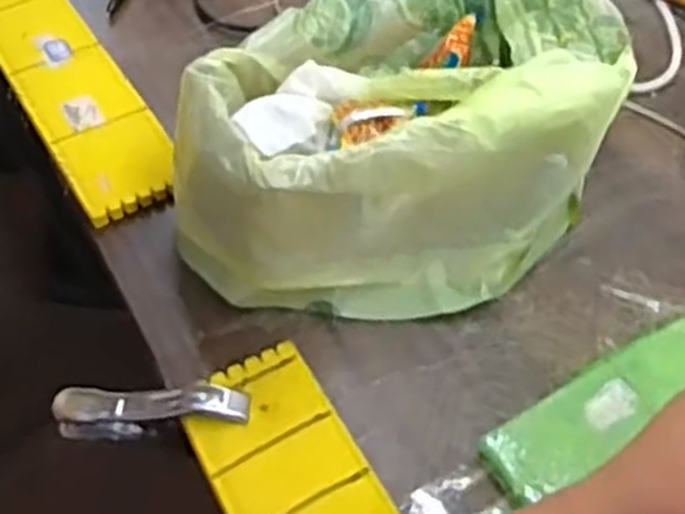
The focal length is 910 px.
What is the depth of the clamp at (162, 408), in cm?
54.6
